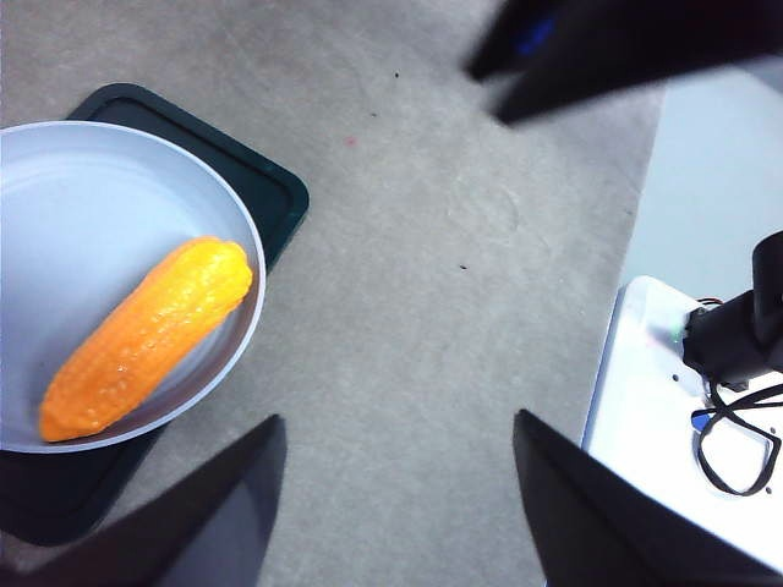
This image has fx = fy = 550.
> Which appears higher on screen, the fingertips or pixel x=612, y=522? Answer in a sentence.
The fingertips are higher in the image.
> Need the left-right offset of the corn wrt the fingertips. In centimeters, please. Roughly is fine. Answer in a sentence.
The lateral move that lines the hand up with the corn is 13cm left.
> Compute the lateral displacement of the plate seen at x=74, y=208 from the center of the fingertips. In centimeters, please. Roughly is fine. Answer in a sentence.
Measured left/right from the fingertips, the plate sits 21cm left.
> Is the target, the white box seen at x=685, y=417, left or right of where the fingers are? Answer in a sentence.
The side of the gripper that the white box is on is the right.
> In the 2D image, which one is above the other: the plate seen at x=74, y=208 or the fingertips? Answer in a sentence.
In the 2D image, the plate seen at x=74, y=208 is above the fingertips.
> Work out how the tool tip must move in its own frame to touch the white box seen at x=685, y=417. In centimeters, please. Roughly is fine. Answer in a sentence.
Using the gripper's own axes, the move from the fingertips to the white box seen at x=685, y=417 is 22cm right, 17cm down and 27cm forward.
